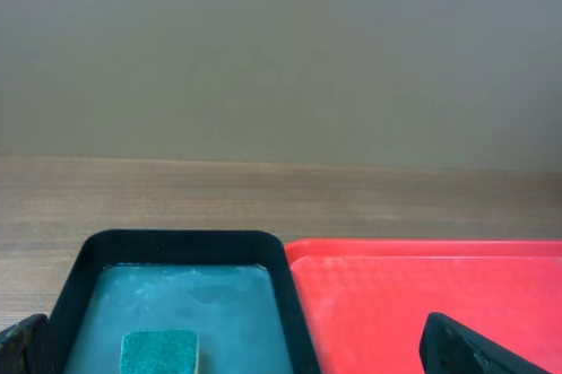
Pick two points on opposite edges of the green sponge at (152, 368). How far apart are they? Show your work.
True span ≈ 5.0 cm
Edge pixels: (120, 368), (197, 368)
Apparent span = 197 − 120 = 77 px
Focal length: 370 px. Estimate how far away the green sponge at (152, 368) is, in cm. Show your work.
Depth = focal length × true span ÷ apparent span = 370 × 5.0 ÷ 77 = 24.0 cm
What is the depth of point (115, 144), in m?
0.595
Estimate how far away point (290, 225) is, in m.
0.458
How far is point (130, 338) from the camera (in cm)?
25.8
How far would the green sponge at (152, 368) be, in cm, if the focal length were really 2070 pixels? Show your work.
Depth = focal length × true span ÷ apparent span = 2070 × 5.0 ÷ 77 = 134.4 cm
